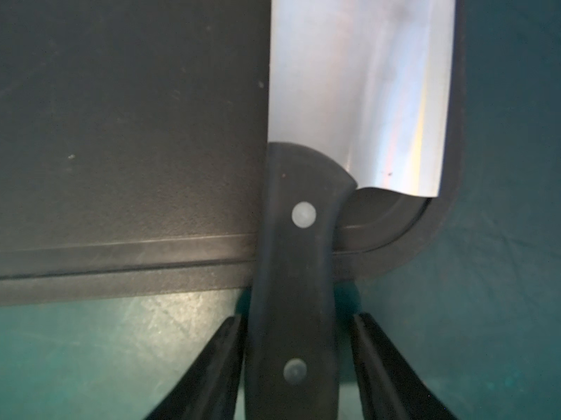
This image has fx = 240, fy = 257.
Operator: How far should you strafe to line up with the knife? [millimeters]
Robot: 24 mm right
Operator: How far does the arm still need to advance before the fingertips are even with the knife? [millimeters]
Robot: 35 mm
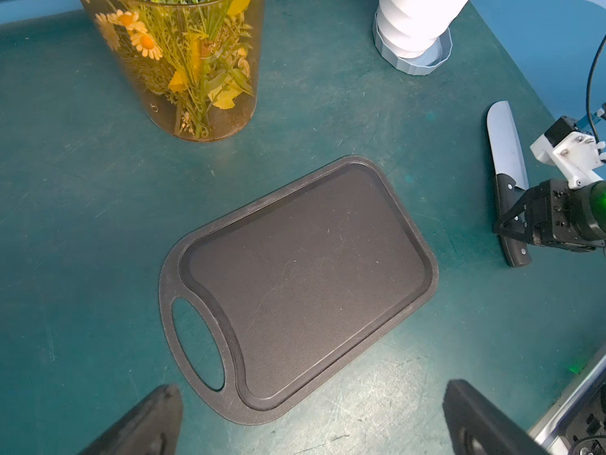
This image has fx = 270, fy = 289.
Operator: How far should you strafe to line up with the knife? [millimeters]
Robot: 289 mm right
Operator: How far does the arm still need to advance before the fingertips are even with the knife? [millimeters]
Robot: 318 mm
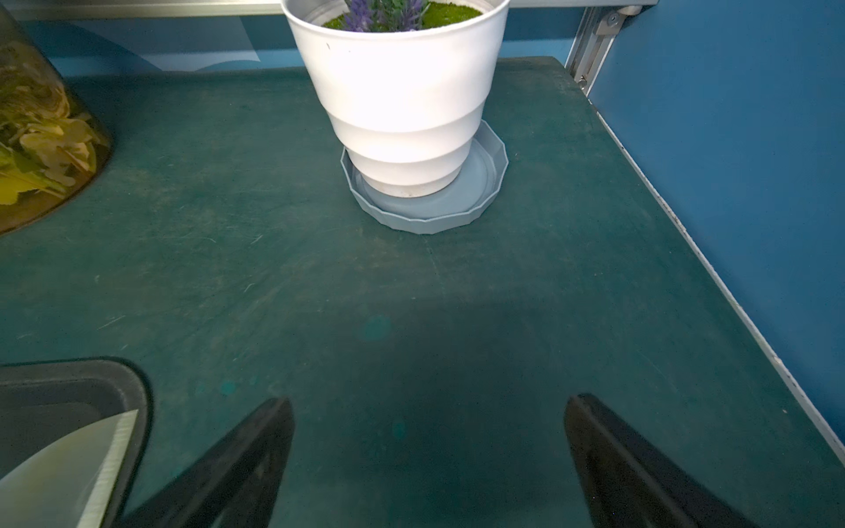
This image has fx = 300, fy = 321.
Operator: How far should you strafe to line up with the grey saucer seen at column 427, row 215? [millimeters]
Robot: 3 mm right
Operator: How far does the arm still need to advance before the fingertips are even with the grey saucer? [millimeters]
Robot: 158 mm
